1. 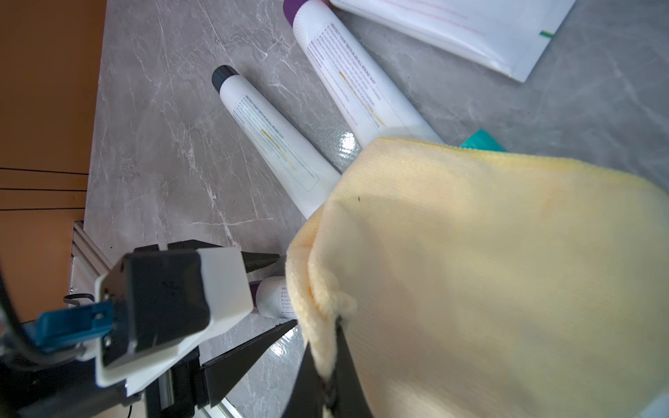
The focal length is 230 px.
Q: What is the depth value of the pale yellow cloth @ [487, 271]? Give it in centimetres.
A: Roughly 11.9 cm.
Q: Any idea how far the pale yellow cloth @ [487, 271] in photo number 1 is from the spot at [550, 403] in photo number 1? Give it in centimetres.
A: I get 5.6 cm.
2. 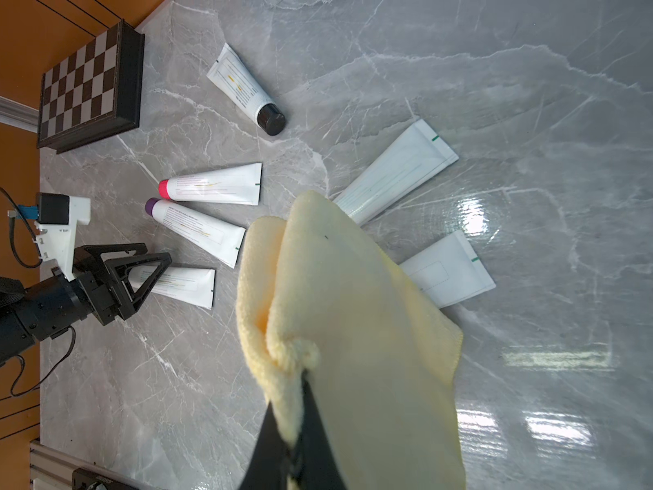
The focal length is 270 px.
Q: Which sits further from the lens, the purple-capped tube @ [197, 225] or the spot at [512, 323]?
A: It would be the purple-capped tube @ [197, 225].
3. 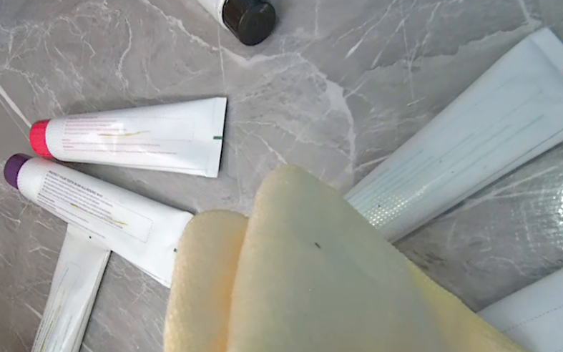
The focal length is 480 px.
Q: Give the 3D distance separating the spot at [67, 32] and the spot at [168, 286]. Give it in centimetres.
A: The distance is about 22.6 cm.
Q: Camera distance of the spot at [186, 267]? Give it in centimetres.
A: 10.9 cm.
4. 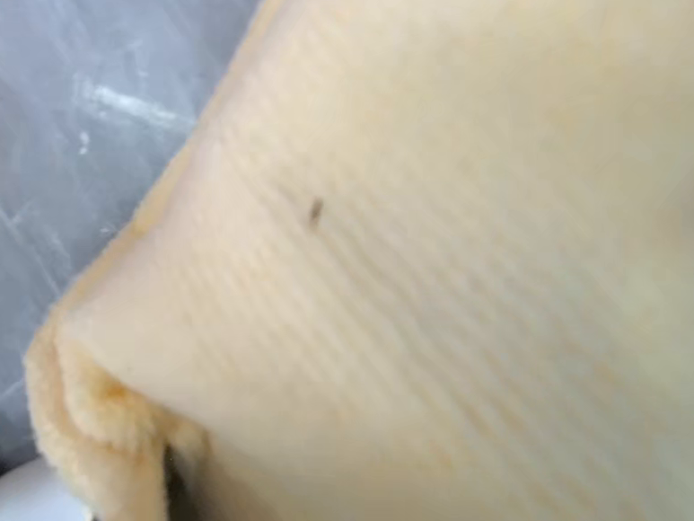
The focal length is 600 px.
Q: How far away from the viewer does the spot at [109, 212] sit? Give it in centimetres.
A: 10.5 cm from the camera.
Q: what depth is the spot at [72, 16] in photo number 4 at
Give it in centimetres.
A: I'd estimate 9.4 cm.
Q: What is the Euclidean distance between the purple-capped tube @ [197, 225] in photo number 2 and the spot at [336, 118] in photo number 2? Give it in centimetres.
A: About 21.6 cm, straight-line.
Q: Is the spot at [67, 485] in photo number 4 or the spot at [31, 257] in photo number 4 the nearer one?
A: The spot at [67, 485] in photo number 4 is closer to the camera.
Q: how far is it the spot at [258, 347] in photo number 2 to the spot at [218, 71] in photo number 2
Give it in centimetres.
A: Close to 38.4 cm.
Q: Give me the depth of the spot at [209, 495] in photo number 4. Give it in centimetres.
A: 9.0 cm.
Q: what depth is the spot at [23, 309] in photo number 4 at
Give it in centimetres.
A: 11.7 cm, roughly.
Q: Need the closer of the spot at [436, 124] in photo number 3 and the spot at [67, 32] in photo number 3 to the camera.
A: The spot at [436, 124] in photo number 3 is closer.
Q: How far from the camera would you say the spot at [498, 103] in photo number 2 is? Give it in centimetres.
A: That's 24.5 cm.
